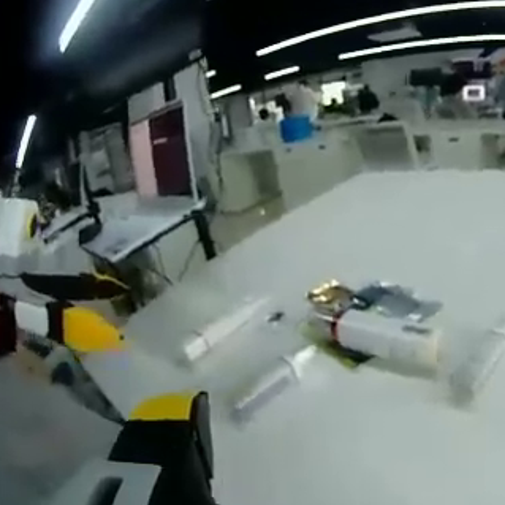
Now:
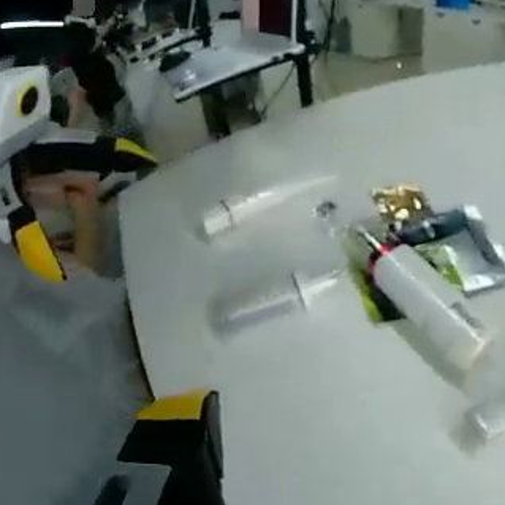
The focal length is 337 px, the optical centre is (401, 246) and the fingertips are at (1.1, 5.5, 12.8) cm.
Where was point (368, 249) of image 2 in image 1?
[325, 324]
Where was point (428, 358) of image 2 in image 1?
[402, 372]
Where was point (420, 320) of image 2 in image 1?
[385, 351]
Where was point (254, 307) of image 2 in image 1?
[257, 392]
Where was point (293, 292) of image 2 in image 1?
[285, 367]
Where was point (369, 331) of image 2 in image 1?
[351, 376]
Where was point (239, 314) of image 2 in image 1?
[247, 401]
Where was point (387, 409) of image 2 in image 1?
[393, 411]
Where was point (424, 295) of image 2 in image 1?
[380, 334]
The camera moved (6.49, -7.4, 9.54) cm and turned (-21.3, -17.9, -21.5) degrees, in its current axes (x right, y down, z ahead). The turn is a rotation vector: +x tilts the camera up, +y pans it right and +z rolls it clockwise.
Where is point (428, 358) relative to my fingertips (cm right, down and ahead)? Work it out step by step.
Same point in image 1: (402, 372)
Lens distortion: small
Without the rotation = (402, 372) rotated by (21.3, 17.9, 21.5) degrees = (483, 257)
Parallax in y = 257 − 358 = -101 px
Pixels from centre = 257 − 246 = 11 px
Depth = (focal length × move down − pixels from centre × move ahead) / parallax = (337 × (-7.4) − 11 × 9.54) / (-101) = (-2493.8 − 104.94) / (-101) = -2598.74 / (-101) = 25.7 cm
Right of the camera ≈ 2.2 cm
Down from the camera ≈ 9.0 cm
Offset = (right, down, depth) − fingertips = (2.2, 9.0, 25.7) − (1.1, 5.5, 12.8) = (1.1, 3.5, 12.9) cm
Between the fingers? no
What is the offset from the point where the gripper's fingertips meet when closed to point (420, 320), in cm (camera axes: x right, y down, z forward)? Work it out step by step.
Same point in image 1: (385, 351)
Lens distortion: small
Without the rotation = (385, 351) rotated by (21.3, 17.9, 21.5) degrees = (476, 232)
Parallax in y = 232 − 320 = -88 px
Pixels from centre = 232 − 246 = -14 px
Depth = (focal length × move down − pixels from centre × move ahead) / parallax = (337 × (-7.4) − (-14) × 9.54) / (-88) = (-2493.8 − (-133.56)) / (-88) = -2360.24 / (-88) = 26.8 cm
Right of the camera = (x − centre x) × depth / focal length = (420 − 401) × 26.8 / 337 = 1.5 cm
Down from the camera = (y − centre y) × depth / focal length = (320 − 246) × 26.8 / 337 = 5.9 cm
Offset = (right, down, depth) − fingertips = (1.5, 5.9, 26.8) − (1.1, 5.5, 12.8) = (0.4, 0.4, 14.0) cm
Between the fingers? no
